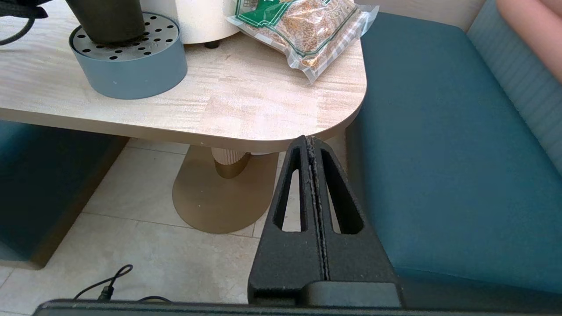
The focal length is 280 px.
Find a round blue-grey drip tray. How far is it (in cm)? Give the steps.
Position in the image: (133, 69)
Endpoints: (82, 68), (183, 47)
Size in the image = √((183 - 82)² + (68 - 47)²) = 103 px
Real size ≈ 11.0 cm
Distance from the camera = focal length × real size / size in the image = 280 × 11.0 / 103 = 29.9 cm
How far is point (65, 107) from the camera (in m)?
0.315
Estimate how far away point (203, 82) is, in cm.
36.1
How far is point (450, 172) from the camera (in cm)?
69.5
